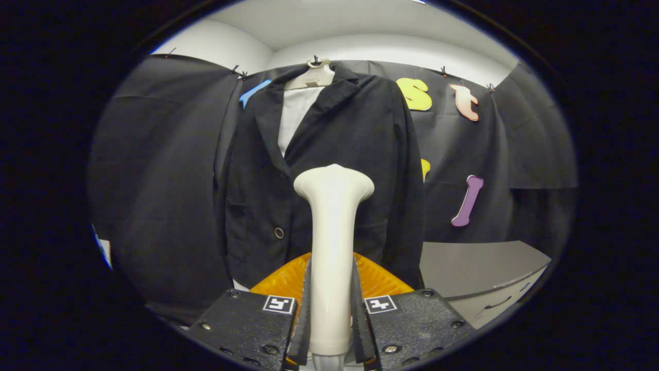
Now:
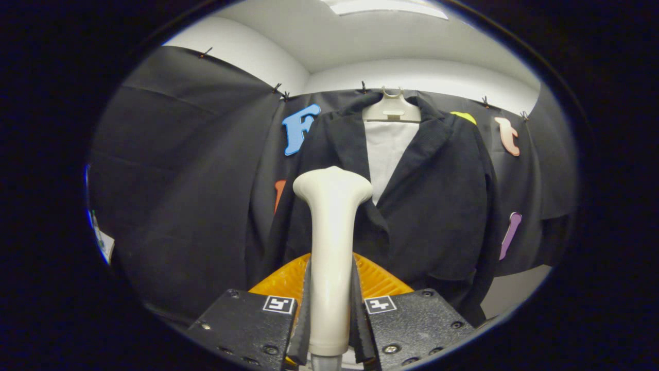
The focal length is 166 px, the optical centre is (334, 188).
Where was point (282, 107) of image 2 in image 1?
[240, 85]
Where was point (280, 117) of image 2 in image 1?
[238, 95]
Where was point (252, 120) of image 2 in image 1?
[211, 102]
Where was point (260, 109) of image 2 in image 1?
[219, 91]
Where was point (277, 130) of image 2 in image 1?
[234, 106]
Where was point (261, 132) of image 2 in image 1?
[220, 111]
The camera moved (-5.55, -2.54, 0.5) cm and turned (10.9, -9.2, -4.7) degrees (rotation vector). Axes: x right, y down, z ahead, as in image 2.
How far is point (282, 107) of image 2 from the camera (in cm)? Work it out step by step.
In image 1: (240, 85)
Lens distortion: too large to triangulate
Depth by eye ≈ 84.0 cm
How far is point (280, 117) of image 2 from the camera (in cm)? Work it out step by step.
In image 1: (238, 95)
Lens distortion: too large to triangulate
Depth by eye ≈ 81.9 cm
